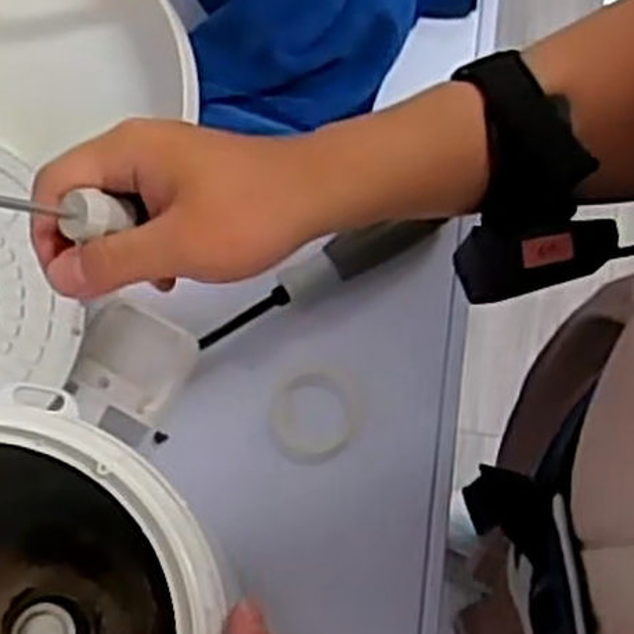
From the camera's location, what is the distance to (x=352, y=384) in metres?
0.634

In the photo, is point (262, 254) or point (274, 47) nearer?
point (262, 254)

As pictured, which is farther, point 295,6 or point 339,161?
point 295,6

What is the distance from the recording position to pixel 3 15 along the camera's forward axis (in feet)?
2.129

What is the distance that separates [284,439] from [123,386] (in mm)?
99

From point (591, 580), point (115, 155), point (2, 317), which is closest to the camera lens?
point (591, 580)

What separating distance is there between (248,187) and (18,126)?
266mm

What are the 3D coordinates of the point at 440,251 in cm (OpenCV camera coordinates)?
(7.4, -3.9, 62.7)

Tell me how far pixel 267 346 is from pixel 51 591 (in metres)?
0.195

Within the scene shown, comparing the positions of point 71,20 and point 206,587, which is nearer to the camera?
point 206,587

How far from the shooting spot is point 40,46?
648 mm

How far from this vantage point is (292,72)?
64.9cm

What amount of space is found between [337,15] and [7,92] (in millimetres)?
206

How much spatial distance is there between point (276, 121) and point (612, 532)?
35.0 cm

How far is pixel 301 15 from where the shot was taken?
0.636 metres

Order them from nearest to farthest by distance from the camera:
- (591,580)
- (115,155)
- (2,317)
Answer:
(591,580) < (115,155) < (2,317)

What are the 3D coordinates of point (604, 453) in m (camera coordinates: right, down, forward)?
(0.111, 0.053, 0.401)

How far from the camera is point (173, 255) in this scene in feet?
1.437

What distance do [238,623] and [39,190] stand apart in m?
0.201

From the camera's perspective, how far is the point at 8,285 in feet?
2.034

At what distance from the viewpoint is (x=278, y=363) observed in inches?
24.85

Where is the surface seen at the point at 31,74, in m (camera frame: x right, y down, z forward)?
(-0.174, -0.147, 0.652)

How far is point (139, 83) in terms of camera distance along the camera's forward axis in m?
0.656
